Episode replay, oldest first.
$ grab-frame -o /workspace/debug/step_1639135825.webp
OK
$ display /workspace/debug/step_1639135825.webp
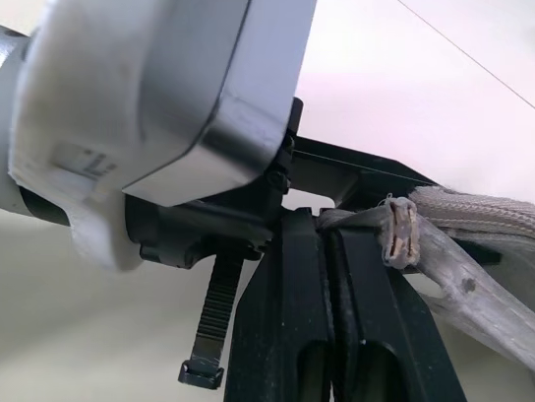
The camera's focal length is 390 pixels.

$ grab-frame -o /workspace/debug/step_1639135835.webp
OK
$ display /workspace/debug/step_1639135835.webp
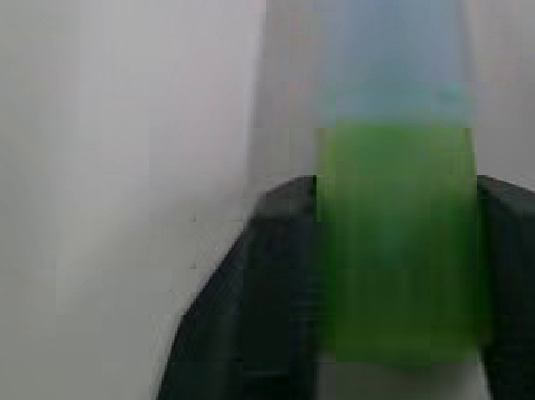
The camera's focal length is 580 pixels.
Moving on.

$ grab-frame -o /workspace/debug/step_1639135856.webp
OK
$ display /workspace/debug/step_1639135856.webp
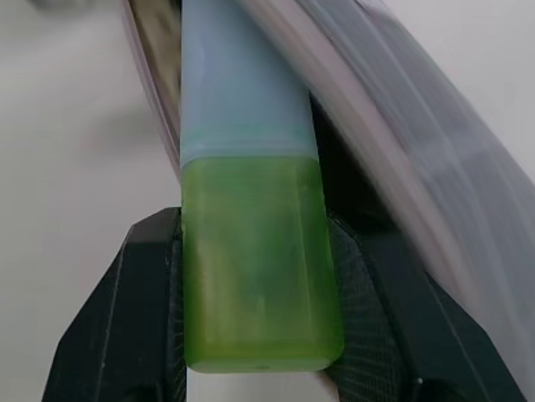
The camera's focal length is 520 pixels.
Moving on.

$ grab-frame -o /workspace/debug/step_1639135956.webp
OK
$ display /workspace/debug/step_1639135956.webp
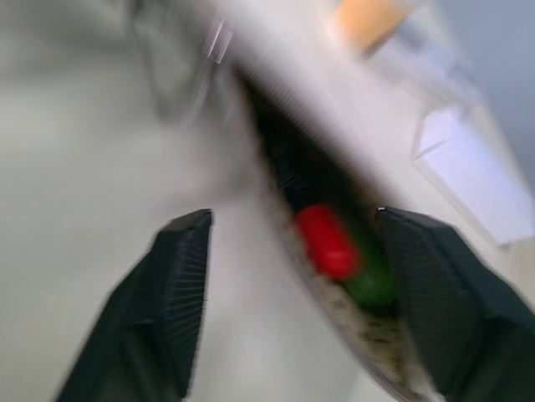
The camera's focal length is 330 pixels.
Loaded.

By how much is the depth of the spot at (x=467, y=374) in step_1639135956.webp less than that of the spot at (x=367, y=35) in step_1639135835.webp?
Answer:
3.5 cm
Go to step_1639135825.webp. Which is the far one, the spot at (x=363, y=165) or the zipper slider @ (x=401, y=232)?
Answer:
The spot at (x=363, y=165)
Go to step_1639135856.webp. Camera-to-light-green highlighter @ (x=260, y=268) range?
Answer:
About 8.4 cm
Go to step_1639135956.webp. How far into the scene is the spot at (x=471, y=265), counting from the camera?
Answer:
About 6.5 cm
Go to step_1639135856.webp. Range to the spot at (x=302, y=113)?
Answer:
About 9.5 cm
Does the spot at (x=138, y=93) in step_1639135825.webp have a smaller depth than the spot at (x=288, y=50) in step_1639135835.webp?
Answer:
Yes
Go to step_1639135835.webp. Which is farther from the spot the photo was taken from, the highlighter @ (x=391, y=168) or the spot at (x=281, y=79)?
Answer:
The spot at (x=281, y=79)
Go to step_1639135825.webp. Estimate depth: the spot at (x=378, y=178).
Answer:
About 11.0 cm
